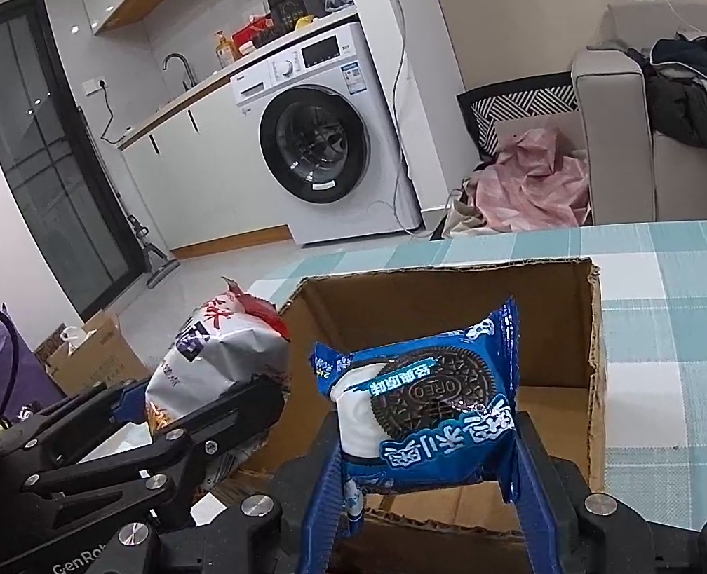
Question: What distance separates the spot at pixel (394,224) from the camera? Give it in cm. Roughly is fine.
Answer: 207

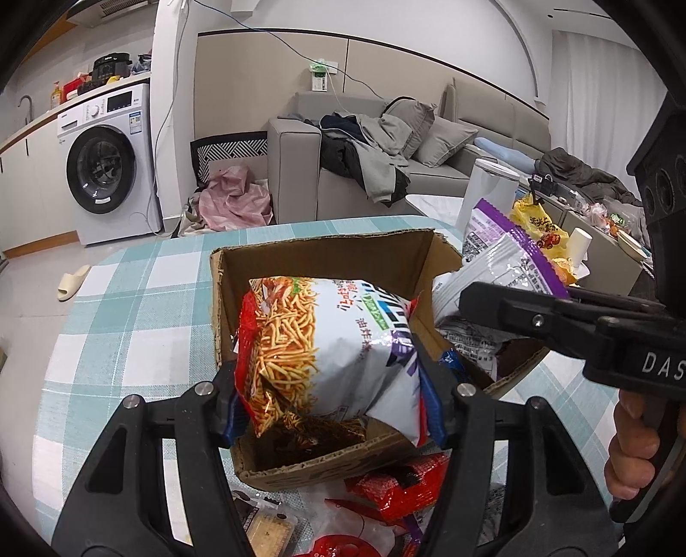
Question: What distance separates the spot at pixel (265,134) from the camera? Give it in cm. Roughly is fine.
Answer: 204

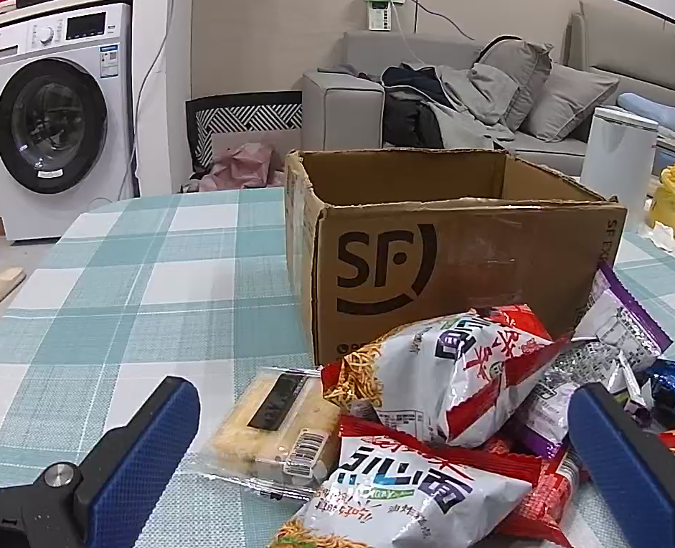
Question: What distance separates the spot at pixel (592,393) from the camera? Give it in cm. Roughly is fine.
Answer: 9

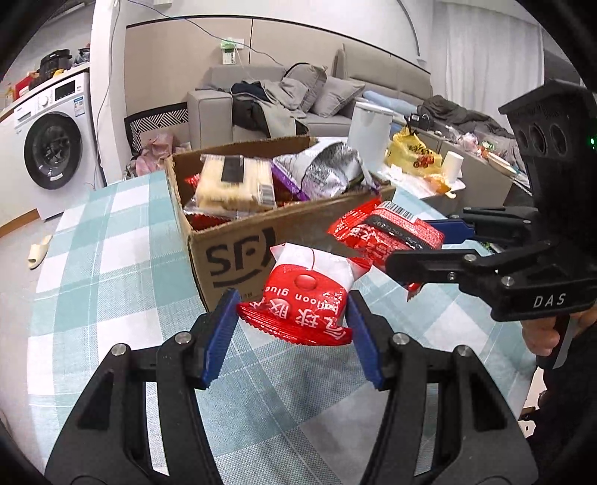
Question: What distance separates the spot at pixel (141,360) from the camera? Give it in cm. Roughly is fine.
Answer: 6

